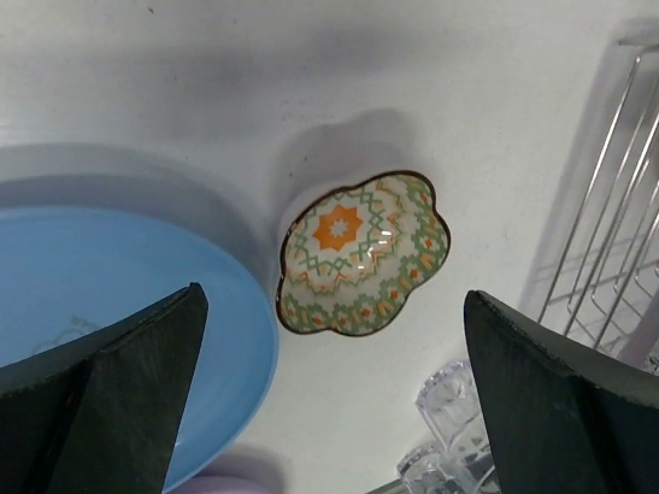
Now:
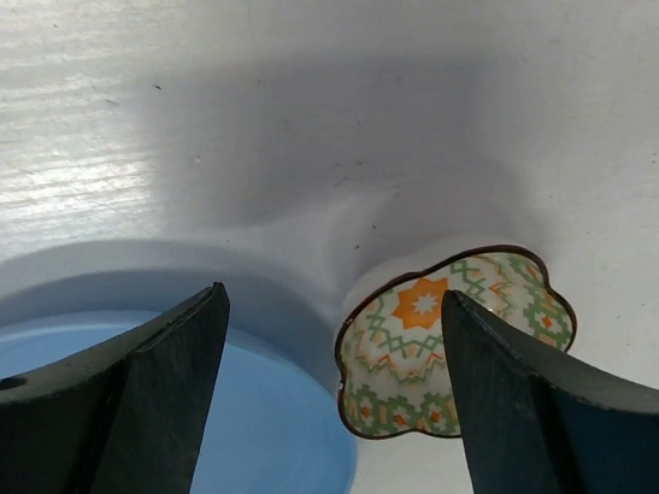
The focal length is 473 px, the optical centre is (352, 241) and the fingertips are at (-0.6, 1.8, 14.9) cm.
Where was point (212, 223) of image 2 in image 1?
[174, 140]
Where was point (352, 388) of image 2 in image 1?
[282, 291]
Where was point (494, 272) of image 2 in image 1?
[393, 203]
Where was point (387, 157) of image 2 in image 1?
[322, 100]
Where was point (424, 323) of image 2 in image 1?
[335, 245]
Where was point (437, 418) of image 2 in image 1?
[345, 322]
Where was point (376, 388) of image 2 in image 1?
[297, 297]
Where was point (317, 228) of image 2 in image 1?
[262, 154]
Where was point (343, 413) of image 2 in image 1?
[279, 309]
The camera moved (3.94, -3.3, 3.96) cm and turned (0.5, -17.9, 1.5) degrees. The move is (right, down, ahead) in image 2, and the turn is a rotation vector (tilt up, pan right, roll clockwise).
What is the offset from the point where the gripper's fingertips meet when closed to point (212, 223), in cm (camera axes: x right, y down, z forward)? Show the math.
In image 1: (174, 140)
Lens distortion: small
With the camera's turn undone = (174, 140) rotated by (-0.5, 17.9, -1.5) degrees = (327, 153)
Disparity in x = 327 − 212 = 115 px
Pixels from centre = 327 − 352 = -25 px
Depth = (focal length × move right − pixels from centre × move ahead) / disparity = (473 × 3.94 − (-25) × 3.96) / 115 = (1863.62 − (-99)) / 115 = 1962.62 / 115 = 17.1 cm
Right of the camera = (x − centre x) × depth / focal length = (212 − 352) × 17.1 / 473 = -5.1 cm
Down from the camera = (y − centre y) × depth / focal length = (223 − 241) × 17.1 / 473 = -0.7 cm
Offset = (right, down, depth) − fingertips = (-5.1, -0.7, 17.1) − (-0.6, 1.8, 14.9) = (-4.5, -2.5, 2.2) cm
Between the fingers? no
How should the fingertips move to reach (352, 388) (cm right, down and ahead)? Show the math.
In image 1: (282, 291)
Lens distortion: small
With the camera's turn undone = (282, 291) rotated by (-0.5, 17.9, -1.5) degrees = (432, 295)
Disparity in y = 295 − 388 = -93 px
Pixels from centre = 295 − 241 = 54 px
Depth = (focal length × move down − pixels from centre × move ahead) / disparity = (473 × (-3.3) − 54 × 3.96) / (-93) = (-1560.9 − 213.84) / (-93) = -1774.74 / (-93) = 19.1 cm
Right of the camera = (x − centre x) × depth / focal length = (352 − 352) × 19.1 / 473 = 0.0 cm
Down from the camera = (y − centre y) × depth / focal length = (388 − 241) × 19.1 / 473 = 5.9 cm
Offset = (right, down, depth) − fingertips = (0.0, 5.9, 19.1) − (-0.6, 1.8, 14.9) = (0.6, 4.1, 4.2) cm
Between the fingers? no
